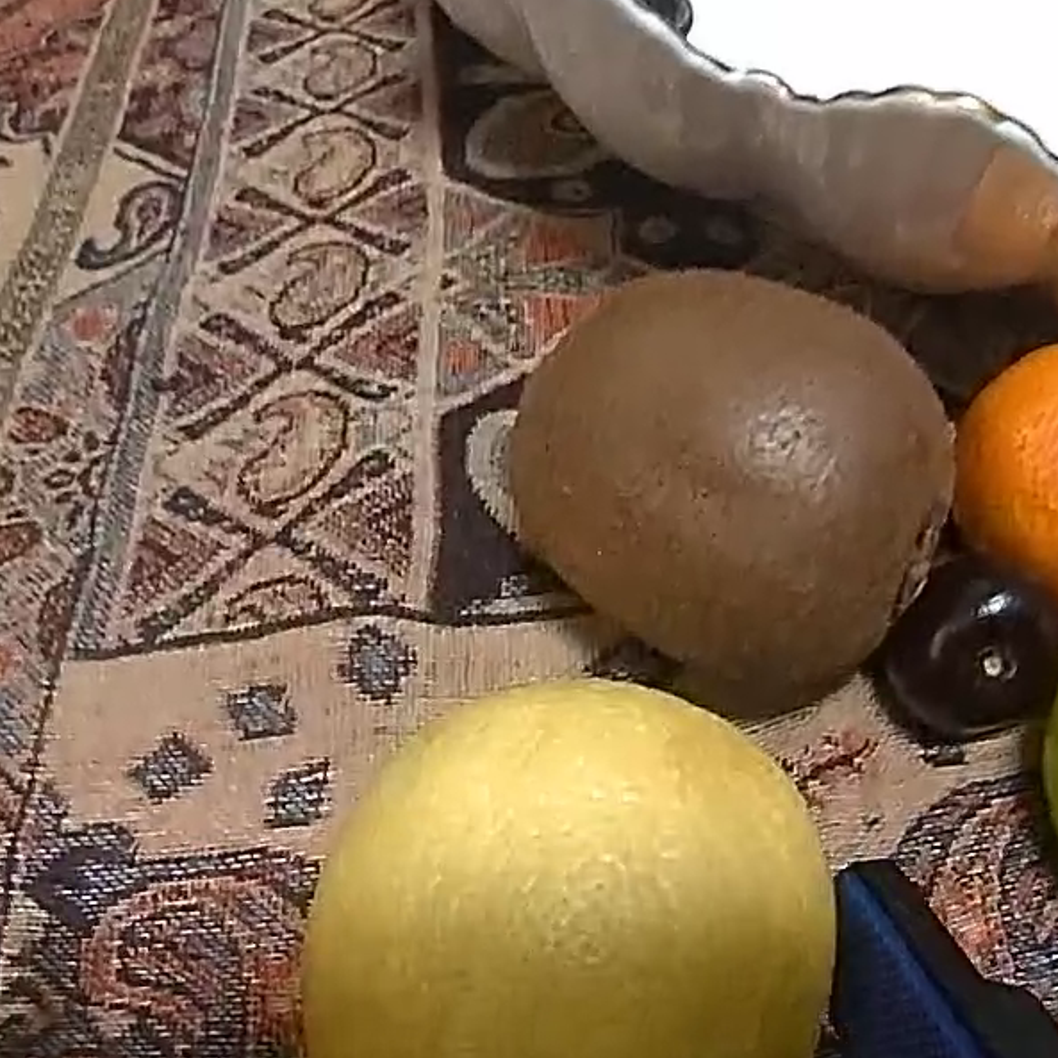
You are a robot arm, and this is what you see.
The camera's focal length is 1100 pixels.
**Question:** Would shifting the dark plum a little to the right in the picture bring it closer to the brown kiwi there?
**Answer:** no

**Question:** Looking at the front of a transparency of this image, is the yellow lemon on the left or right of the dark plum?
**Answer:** left

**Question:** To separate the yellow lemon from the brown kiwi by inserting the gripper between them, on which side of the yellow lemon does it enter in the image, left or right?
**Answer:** right

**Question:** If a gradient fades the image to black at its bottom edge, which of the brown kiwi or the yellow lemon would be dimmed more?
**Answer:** the yellow lemon

